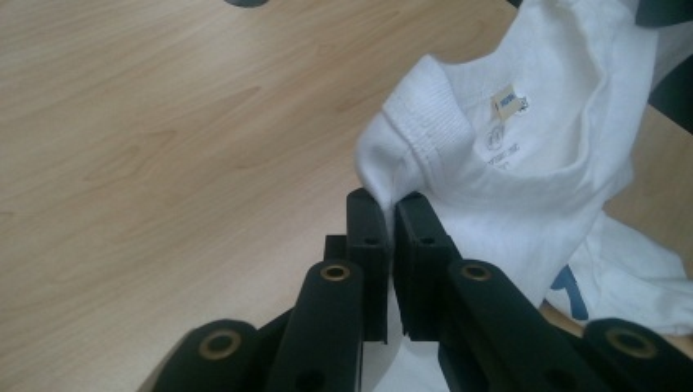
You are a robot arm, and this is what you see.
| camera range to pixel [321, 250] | 22.4 centimeters |
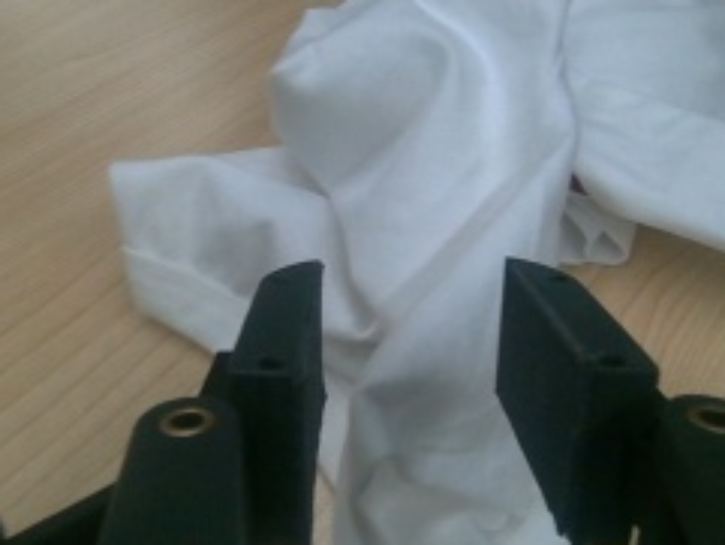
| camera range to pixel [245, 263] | 19.1 centimeters |
